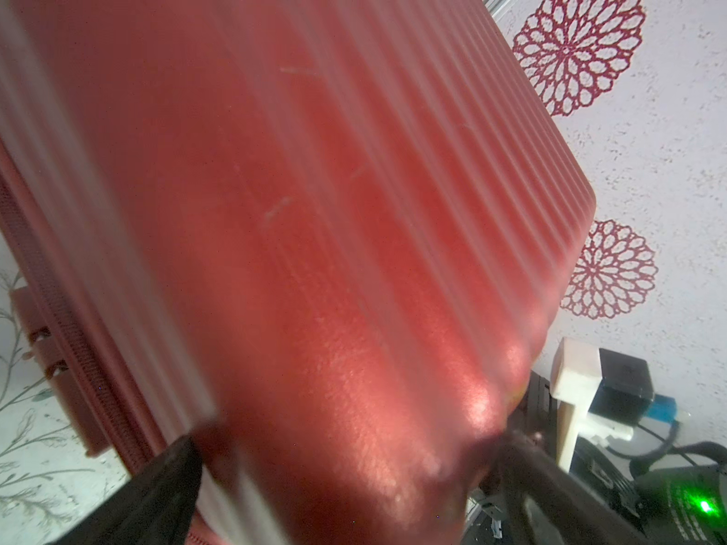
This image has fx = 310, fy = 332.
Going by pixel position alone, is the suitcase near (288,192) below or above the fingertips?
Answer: above
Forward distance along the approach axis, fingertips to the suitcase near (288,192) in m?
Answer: about 0.014 m
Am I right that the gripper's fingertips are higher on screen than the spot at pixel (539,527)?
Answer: yes
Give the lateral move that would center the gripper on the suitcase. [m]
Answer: left by 0.017 m
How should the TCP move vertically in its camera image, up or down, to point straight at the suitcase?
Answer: up
